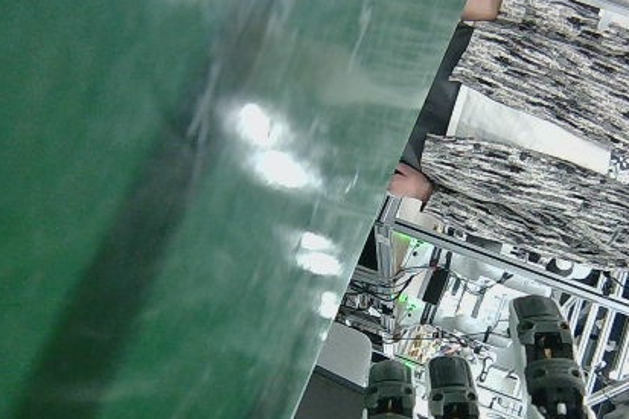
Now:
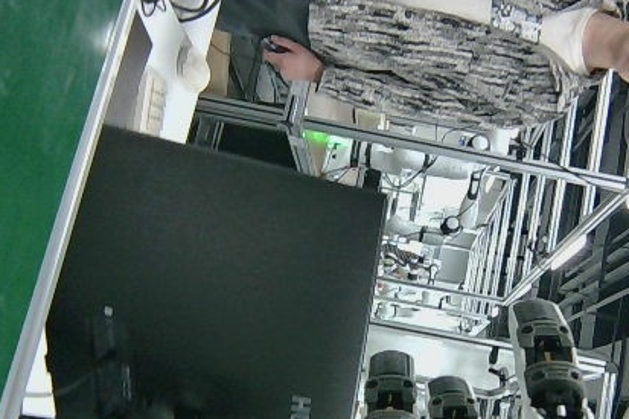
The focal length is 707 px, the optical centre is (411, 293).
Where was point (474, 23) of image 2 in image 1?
[590, 172]
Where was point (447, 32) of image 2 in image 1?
[560, 177]
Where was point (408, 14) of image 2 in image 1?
[524, 156]
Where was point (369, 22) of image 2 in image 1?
[482, 161]
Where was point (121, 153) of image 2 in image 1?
hidden
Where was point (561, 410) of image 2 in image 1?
on the gripper
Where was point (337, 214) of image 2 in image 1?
out of view
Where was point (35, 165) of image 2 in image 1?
out of view
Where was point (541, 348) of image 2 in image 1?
on the gripper
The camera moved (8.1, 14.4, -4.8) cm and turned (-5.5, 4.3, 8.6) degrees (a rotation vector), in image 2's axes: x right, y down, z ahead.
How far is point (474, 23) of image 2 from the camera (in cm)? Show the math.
Same point in image 1: (590, 172)
Lens distortion: small
Without the rotation = (590, 172) rotated by (5.5, -4.3, -8.6) degrees = (513, 81)
Disparity in y = 81 − 23 = 58 px
Pixels from centre = 81 − 293 = -212 px
Depth = (focal length × move down − pixels from centre × move ahead) / disparity = (707 × 14.4 − (-212) × (-4.8)) / 58 = (10180.8 − 1017.6) / 58 = 9163.2 / 58 = 158.0 cm
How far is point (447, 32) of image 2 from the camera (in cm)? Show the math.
Same point in image 1: (560, 177)
Lens distortion: small
Without the rotation = (560, 177) rotated by (5.5, -4.3, -8.6) degrees = (484, 91)
Disparity in y = 91 − 32 = 59 px
Pixels from centre = 91 − 293 = -202 px
Depth = (focal length × move down − pixels from centre × move ahead) / disparity = (707 × 14.4 − (-202) × (-4.8)) / 59 = (10180.8 − 969.6) / 59 = 9211.2 / 59 = 156.1 cm
